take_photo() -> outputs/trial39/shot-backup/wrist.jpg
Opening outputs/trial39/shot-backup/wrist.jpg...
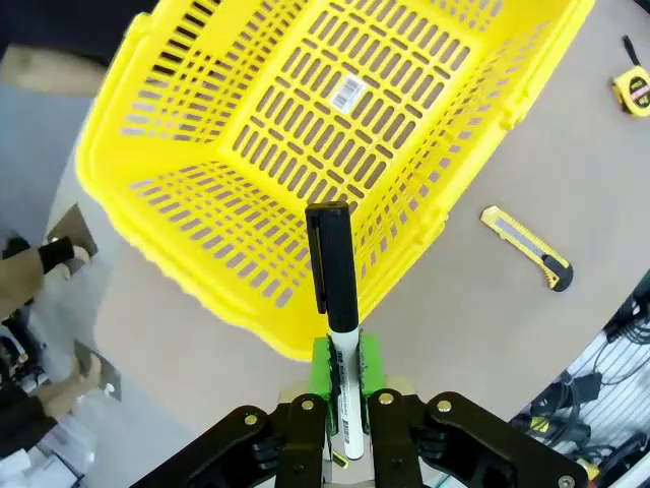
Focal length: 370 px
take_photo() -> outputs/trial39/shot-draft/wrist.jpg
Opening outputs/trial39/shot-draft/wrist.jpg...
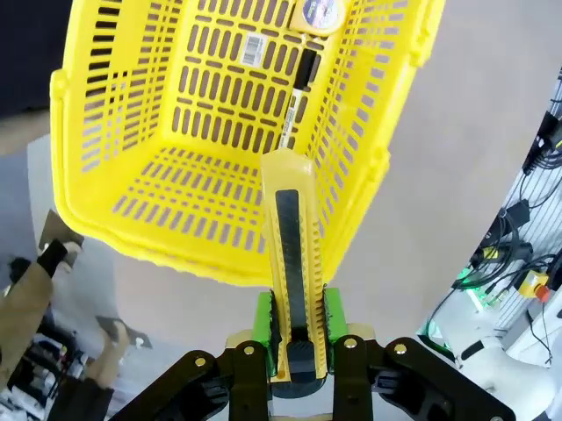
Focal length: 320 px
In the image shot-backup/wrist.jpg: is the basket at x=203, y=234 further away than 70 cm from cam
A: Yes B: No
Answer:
B
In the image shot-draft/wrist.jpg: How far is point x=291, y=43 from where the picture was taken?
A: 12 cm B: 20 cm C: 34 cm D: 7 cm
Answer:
C
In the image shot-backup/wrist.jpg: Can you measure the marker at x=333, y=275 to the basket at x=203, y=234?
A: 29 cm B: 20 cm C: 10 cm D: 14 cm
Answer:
B
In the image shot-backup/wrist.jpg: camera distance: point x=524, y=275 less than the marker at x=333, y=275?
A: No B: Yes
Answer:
A
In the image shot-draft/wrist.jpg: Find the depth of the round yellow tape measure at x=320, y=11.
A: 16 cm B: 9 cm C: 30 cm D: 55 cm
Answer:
C
